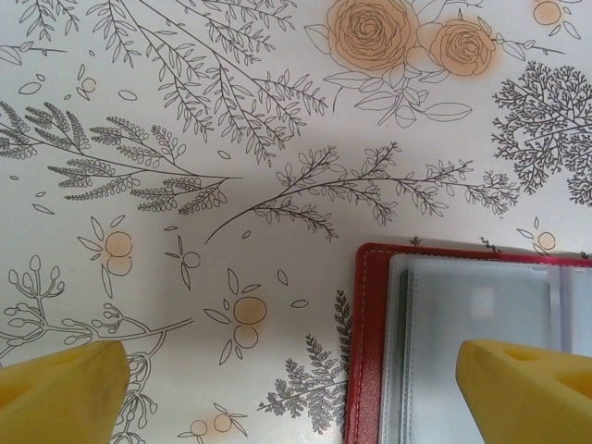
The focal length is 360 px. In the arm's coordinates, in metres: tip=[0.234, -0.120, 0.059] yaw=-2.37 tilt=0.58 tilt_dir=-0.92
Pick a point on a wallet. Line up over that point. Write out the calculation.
Wallet: at (424, 300)
Spot straight below the gripper: (295, 325)
Gap right in the image ≈ 0.052 m
Gap up in the image ≈ 0.008 m
Image right, in the arm's axes = (cos(yaw), sin(yaw)) = (cos(-2.37), sin(-2.37)) = (-0.717, -0.697)
Image up, in the arm's axes = (-sin(yaw), cos(yaw)) = (0.697, -0.717)
Move = gap right × image right + gap up × image up = 0.052 × (-0.717, -0.697) + 0.008 × (0.697, -0.717) = (-0.032, -0.042) m
Goal = tip + move = (0.234, -0.120) + (-0.032, -0.042) = (0.202, -0.162) m
Length of the move = √((-0.032)² + (-0.042)²) = 0.053 m
Lined up to begin with (within 0.02 m)? 0.053 ≥ 0.02, so no
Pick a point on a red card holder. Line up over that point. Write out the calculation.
Red card holder: at (373, 258)
Spot straight below the gripper: (295, 325)
Gap right in the image ≈ 0.031 m
Gap up in the image ≈ 0.025 m
Image right, in the arm's axes = (cos(yaw), sin(yaw)) = (cos(-2.37), sin(-2.37)) = (-0.717, -0.697)
Image up, in the arm's axes = (-sin(yaw), cos(yaw)) = (0.697, -0.717)
Move = gap right × image right + gap up × image up = 0.031 × (-0.717, -0.697) + 0.025 × (0.697, -0.717) = (-0.005, -0.040) m
Goal = tip + move = (0.234, -0.120) + (-0.005, -0.040) = (0.229, -0.160) m
Length of the move = √((-0.005)² + (-0.040)²) = 0.040 m
Lined up to begin with (within 0.02 m)? 0.040 ≥ 0.02, so no
